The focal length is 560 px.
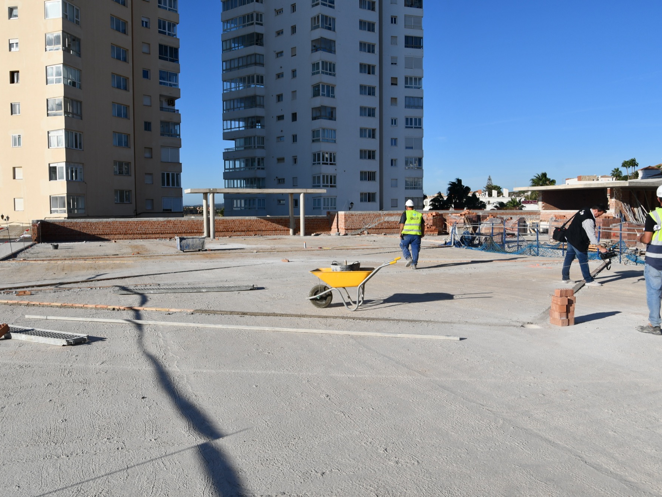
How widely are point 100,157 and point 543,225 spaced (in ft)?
109

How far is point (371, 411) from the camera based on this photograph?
483 cm

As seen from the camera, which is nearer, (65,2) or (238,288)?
(238,288)

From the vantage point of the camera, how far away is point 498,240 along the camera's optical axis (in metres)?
25.9

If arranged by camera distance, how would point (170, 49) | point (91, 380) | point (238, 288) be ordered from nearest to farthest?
point (91, 380), point (238, 288), point (170, 49)

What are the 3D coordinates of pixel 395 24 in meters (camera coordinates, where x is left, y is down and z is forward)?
(-7.86, -27.14, 67.78)

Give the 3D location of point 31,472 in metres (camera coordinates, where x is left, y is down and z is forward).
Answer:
(2.00, 1.49, 3.73)

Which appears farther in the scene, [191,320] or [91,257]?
[91,257]

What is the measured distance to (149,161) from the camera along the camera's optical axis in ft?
167

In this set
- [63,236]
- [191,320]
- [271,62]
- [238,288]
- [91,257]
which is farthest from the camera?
[271,62]

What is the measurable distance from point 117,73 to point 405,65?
35.5 metres

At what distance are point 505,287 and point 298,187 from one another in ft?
180

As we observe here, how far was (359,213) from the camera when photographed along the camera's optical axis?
36.3 m

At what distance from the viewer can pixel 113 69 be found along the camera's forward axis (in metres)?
45.4

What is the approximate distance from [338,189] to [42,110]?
104 ft

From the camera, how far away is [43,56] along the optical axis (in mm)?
40722

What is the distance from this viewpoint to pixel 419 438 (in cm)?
426

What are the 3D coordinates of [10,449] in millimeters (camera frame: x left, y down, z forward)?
(2341, 1466, 4080)

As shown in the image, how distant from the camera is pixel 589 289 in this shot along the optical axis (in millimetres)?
11476

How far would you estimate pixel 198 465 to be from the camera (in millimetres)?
3824

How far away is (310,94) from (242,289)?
178 ft

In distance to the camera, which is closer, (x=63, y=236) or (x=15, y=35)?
(x=63, y=236)

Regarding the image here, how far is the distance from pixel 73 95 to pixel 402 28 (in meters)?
41.3
